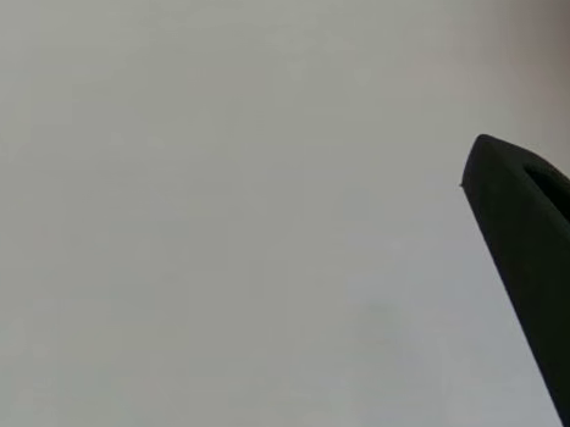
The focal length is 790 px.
<question>Compare the depth of pixel (151,264) and pixel (191,54). Which is farther?</question>
<answer>pixel (191,54)</answer>
<question>Estimate the camera's range to pixel (259,76). Use millimetres. A rough figure will do.</question>
<answer>about 433mm</answer>
<question>Between pixel (324,239) and pixel (119,56), how much farther out is the latter, in millimetres? A rough figure will do.</question>
<answer>about 69mm</answer>
